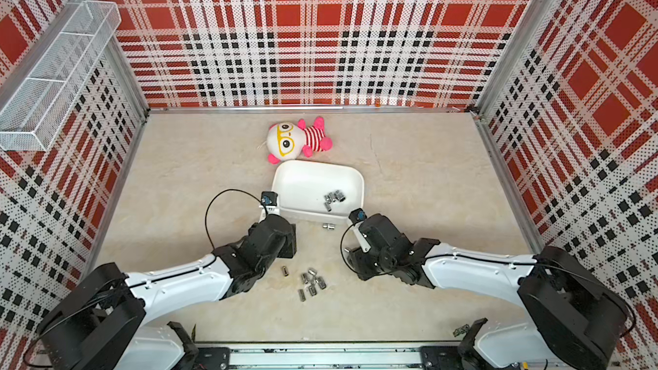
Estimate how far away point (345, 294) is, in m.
0.85
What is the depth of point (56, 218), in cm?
83.5
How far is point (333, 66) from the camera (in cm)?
117.5
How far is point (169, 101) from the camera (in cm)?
126.7
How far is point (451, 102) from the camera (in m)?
1.26
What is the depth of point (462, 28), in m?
1.05
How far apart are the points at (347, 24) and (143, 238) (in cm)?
81.4
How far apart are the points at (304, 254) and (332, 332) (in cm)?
19.1
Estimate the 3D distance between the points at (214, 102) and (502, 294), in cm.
103.0
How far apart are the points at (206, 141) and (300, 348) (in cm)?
67.0
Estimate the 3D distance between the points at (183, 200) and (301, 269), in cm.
38.5
